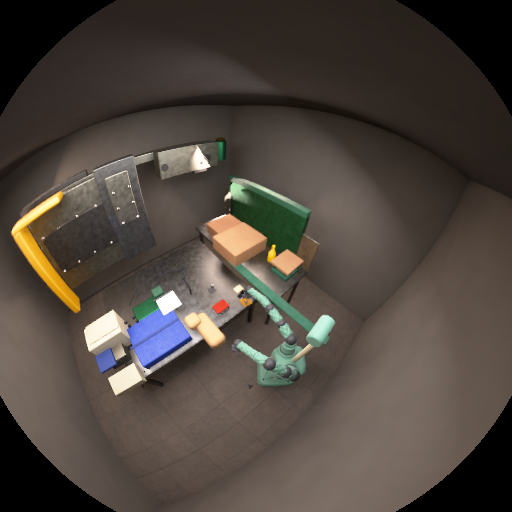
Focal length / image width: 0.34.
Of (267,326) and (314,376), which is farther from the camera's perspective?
(267,326)

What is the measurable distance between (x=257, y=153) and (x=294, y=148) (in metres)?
0.84

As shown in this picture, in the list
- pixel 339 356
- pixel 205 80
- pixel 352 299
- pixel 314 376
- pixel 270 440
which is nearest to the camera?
pixel 205 80

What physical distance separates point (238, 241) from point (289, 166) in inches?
59.60

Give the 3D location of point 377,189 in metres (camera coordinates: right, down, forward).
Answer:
(1.568, -0.858, 1.777)

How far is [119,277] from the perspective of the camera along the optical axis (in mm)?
2974

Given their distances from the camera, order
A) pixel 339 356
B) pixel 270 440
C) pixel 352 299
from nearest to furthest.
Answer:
1. pixel 270 440
2. pixel 339 356
3. pixel 352 299

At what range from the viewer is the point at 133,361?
4.534 feet

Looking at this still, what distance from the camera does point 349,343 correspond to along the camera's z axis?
99.03 inches

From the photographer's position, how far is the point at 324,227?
2691 mm

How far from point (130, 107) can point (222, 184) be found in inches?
109.37

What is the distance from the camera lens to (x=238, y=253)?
2.24m

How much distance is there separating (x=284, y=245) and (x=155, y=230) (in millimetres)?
2581

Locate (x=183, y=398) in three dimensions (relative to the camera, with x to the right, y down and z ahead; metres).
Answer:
(-1.009, 1.984, 1.730)

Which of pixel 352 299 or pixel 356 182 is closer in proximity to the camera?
pixel 356 182

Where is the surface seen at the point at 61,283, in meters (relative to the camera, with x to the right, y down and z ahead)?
(-2.672, 0.378, 1.312)

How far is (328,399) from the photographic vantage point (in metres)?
1.50

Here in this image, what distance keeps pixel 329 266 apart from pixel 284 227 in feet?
4.19

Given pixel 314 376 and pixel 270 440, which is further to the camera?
pixel 314 376

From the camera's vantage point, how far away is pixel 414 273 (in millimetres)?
1723

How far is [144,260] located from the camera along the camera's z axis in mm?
3308

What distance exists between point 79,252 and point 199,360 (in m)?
2.33

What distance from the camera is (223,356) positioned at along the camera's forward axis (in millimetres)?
2293
